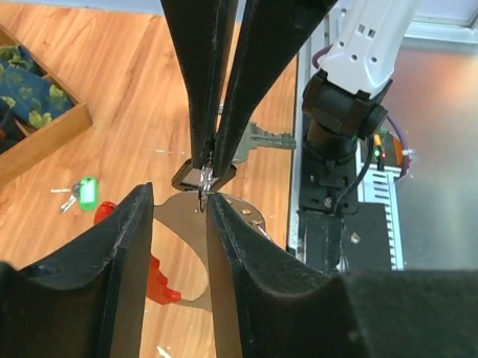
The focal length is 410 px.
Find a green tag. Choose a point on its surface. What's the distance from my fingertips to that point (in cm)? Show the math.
Where the fingertips would meet: pixel (176, 197), depth ≈ 14.9 cm
Green tag: pixel (89, 183), depth ≈ 53.8 cm
Forward = object depth - fingertip depth = 53.8 - 14.9 = 38.9 cm
Right of the fingertips ≈ -11.6 cm
Down from the fingertips ≈ 3.1 cm
Straight-line distance = √(forward² + right² + down²) = √(38.9² + (-11.6)² + 3.1²) = 40.7 cm
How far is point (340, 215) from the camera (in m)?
0.502
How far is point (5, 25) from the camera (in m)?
0.745
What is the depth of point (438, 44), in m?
0.673
